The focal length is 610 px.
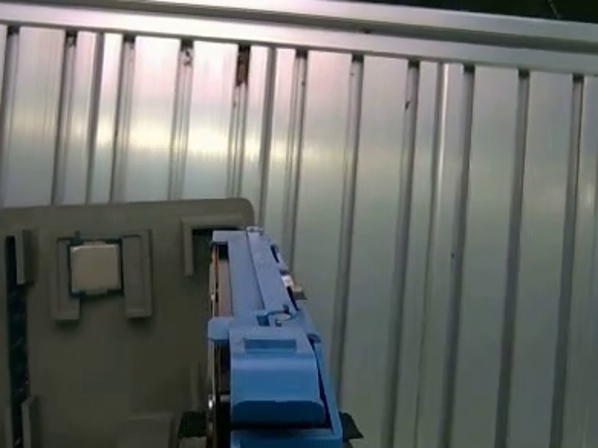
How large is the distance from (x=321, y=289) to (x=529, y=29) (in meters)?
0.24

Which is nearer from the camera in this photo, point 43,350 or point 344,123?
point 43,350

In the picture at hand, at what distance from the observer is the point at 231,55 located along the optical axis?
417mm

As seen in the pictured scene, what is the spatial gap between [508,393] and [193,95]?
305 mm

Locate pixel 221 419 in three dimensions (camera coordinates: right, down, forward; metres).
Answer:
(-0.016, 0.039, 0.121)

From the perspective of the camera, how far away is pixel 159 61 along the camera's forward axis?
16.10 inches

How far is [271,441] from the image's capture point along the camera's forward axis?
11.4 centimetres

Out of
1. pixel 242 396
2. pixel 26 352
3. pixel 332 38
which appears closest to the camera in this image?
pixel 242 396

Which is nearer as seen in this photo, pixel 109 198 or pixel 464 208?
pixel 109 198

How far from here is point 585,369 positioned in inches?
18.04

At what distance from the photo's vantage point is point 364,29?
436mm

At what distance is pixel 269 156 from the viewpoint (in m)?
0.42

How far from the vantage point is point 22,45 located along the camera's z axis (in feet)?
1.29

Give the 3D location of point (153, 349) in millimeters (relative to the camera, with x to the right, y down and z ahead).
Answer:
(-97, 84, 399)

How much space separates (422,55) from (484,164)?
0.289 feet

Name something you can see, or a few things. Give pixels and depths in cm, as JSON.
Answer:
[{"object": "disk", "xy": [260, 353], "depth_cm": 12.2}, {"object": "tray", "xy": [97, 338], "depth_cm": 39.3}]

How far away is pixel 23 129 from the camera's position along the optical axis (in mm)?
394

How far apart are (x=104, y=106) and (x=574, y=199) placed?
339 millimetres
